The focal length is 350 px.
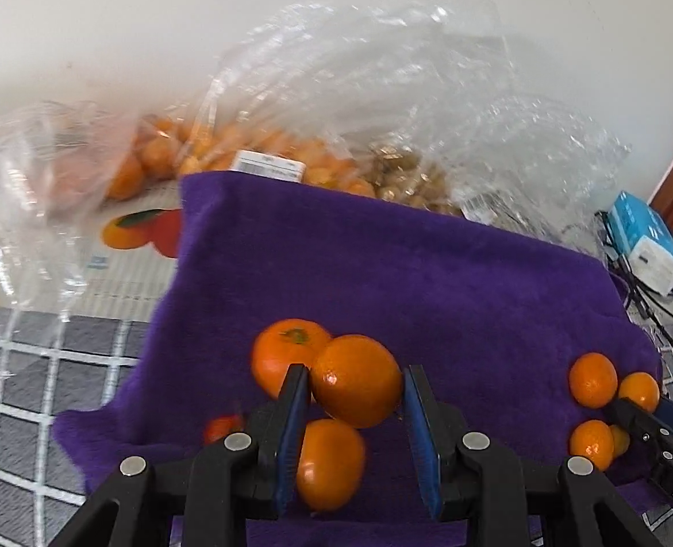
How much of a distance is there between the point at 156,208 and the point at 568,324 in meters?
0.346

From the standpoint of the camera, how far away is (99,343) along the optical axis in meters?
0.164

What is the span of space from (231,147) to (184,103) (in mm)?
63

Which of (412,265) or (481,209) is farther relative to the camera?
(481,209)

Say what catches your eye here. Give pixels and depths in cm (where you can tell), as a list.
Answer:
- fuzzy purple towel [418,275]: 24.6 cm
- stem-topped orange [283,347]: 15.4 cm
- tiny red fruit [221,427]

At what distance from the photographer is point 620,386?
177mm

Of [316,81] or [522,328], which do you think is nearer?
[522,328]

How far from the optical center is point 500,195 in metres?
0.277

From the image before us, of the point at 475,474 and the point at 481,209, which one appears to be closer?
the point at 475,474

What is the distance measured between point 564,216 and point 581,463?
0.357m

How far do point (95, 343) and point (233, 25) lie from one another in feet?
0.939

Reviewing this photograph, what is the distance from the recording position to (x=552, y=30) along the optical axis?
10.26 inches

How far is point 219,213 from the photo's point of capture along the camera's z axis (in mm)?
208

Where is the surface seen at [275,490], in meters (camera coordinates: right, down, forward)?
(-0.014, 0.046, 0.065)

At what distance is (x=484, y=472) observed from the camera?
61mm

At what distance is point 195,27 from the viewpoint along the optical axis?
0.829 feet

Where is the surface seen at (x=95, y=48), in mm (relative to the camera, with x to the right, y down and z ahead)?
(-248, -229, 240)

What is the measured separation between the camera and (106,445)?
100 mm
